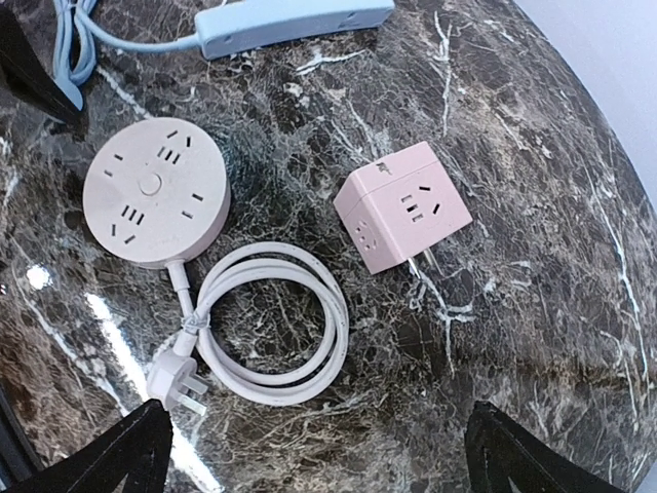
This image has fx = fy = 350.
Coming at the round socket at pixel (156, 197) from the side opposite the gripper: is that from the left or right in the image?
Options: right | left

left

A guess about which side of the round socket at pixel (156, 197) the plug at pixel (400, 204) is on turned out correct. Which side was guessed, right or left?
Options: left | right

right

